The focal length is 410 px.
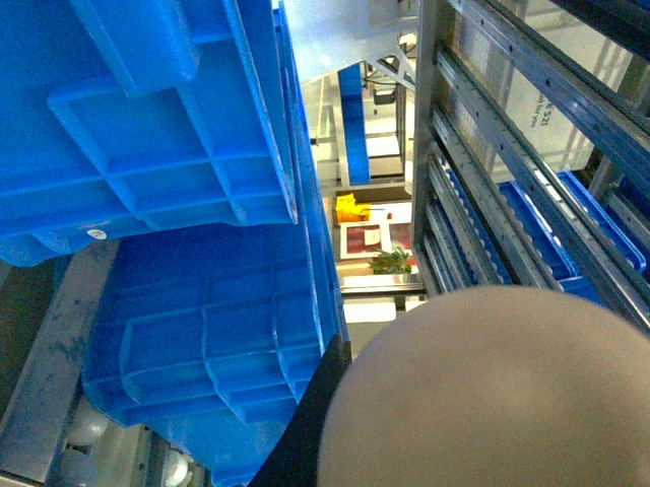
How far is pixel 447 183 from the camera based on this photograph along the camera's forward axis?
1.051 m

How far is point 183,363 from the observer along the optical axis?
0.868 ft

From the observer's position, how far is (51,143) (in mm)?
164

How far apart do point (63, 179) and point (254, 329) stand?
0.463 feet

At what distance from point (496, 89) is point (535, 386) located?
0.785m

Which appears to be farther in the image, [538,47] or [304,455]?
[538,47]

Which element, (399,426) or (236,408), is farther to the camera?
(236,408)

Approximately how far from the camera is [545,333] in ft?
0.226

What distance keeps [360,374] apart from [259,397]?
23.8 centimetres

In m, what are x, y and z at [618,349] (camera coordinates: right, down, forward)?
(0.046, 0.015, 0.066)

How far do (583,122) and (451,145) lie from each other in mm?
468

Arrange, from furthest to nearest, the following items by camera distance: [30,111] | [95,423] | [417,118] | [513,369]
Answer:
[417,118], [95,423], [30,111], [513,369]

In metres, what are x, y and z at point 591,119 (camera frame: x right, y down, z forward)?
(0.288, -0.156, 0.462)

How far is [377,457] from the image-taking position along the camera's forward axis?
0.067 m

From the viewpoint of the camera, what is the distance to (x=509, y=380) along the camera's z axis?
0.065 m

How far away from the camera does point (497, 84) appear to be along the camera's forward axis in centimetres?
72.6

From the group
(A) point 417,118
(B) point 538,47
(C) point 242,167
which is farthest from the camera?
(A) point 417,118

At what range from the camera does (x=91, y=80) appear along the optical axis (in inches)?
5.73

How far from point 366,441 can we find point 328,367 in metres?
0.031

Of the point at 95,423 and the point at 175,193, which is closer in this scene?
the point at 175,193

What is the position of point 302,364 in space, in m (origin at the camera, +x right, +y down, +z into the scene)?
(-0.023, 0.074, 0.279)

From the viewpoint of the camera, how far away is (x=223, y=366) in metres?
0.271

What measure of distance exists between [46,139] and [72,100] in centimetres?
2.4
